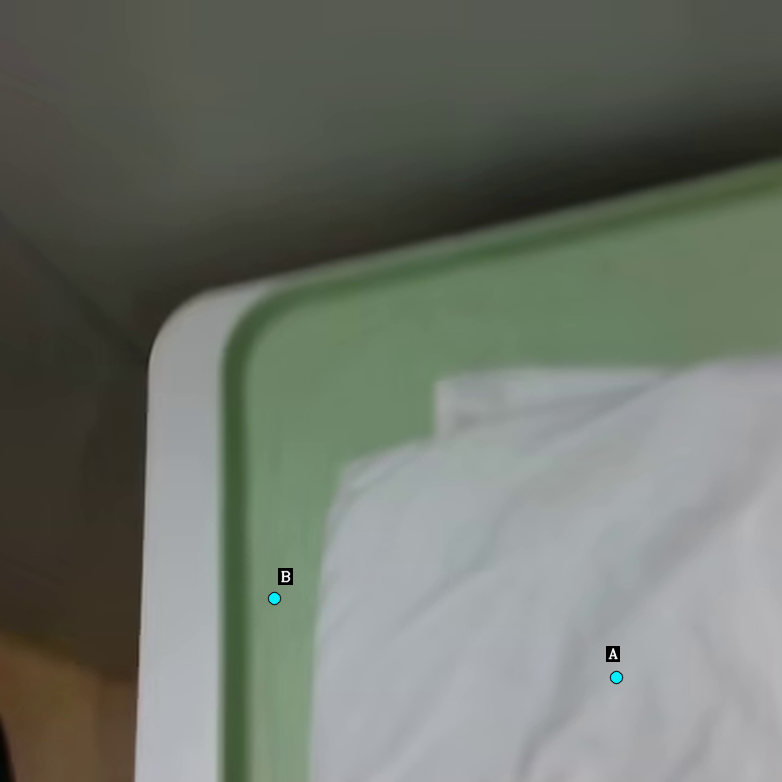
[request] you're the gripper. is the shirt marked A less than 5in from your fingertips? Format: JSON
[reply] {"value": false}
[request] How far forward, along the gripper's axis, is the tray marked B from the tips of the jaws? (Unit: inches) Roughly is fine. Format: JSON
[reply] {"value_in": 11}
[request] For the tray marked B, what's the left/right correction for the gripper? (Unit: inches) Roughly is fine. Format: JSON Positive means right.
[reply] {"right_in": -3}
